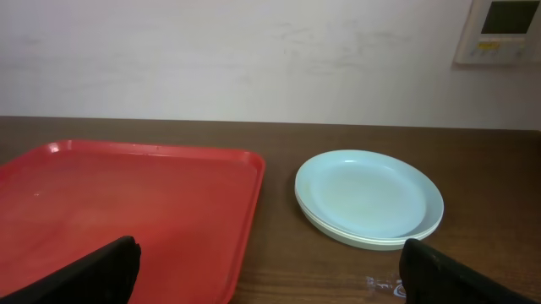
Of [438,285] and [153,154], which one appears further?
[153,154]

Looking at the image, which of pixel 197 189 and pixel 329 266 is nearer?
pixel 329 266

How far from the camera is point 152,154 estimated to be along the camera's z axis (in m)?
0.487

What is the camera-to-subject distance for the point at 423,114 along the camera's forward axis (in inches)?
22.14

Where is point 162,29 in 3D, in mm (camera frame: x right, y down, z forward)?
(-198, -228, 514)

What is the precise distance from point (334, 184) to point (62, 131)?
0.573 metres

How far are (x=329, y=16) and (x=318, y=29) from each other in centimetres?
2.8

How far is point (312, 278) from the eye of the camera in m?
0.278

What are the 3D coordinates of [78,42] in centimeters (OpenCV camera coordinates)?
(-37.6, -21.5, 53.7)

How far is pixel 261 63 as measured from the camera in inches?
21.01

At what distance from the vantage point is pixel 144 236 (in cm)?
32.6

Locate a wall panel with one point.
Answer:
(505, 30)

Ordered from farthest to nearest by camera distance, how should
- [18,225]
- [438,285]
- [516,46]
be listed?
1. [516,46]
2. [18,225]
3. [438,285]

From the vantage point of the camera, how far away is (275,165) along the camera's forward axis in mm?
464

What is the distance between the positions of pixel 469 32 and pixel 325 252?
45.8cm

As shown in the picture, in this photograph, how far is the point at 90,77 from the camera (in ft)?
1.876

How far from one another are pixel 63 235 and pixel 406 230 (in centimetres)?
41.2

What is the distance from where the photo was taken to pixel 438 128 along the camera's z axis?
0.579 m
